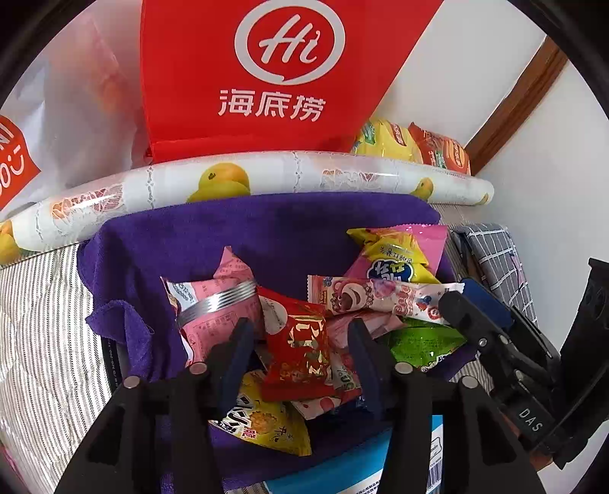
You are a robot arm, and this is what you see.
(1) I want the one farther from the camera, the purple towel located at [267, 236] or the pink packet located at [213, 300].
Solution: The purple towel lies farther out.
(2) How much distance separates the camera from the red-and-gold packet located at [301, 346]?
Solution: Depth: 5 inches.
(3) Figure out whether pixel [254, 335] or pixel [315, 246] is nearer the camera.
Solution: That would be pixel [254, 335].
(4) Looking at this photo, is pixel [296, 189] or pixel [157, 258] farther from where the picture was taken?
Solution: That would be pixel [296, 189].
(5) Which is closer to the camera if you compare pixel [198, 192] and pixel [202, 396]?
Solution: Pixel [202, 396].
